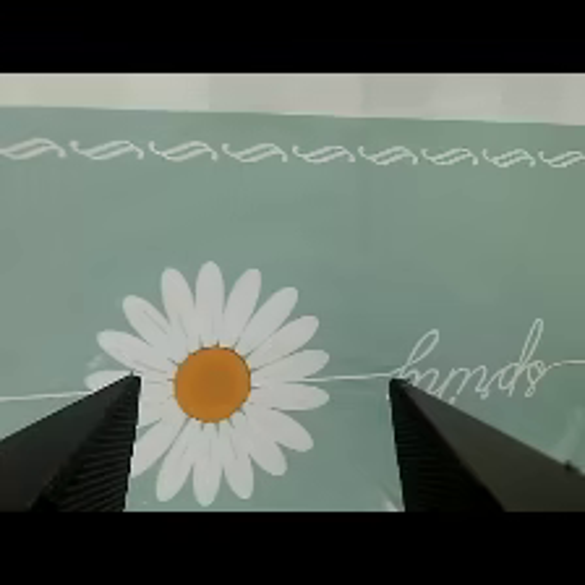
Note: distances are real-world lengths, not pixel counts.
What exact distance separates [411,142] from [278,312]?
0.368ft

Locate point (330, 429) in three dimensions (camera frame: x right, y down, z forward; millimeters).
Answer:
(30, 66, 324)

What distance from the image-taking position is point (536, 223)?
346 mm

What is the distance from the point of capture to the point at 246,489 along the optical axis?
0.315m

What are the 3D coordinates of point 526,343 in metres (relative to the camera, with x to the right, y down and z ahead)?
(0.142, 0.023, 0.350)

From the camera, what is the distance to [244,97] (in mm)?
300

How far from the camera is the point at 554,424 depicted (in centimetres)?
36.0

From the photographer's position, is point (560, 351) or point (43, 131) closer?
point (43, 131)

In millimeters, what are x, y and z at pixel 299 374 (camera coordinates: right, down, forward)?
(13, 36, 316)

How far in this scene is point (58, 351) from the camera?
28.5cm

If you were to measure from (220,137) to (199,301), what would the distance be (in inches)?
3.11

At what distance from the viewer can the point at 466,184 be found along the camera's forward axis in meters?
0.334

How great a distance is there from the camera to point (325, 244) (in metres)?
0.315

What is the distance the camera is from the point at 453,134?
0.329 metres

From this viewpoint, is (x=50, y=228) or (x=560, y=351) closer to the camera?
(x=50, y=228)

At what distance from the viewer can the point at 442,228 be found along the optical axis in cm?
33.2

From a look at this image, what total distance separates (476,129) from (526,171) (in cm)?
3.8

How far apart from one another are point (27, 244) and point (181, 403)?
0.101 metres

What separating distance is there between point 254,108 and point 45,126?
9.6cm

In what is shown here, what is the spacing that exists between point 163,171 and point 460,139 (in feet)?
0.516

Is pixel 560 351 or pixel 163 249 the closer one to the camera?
pixel 163 249
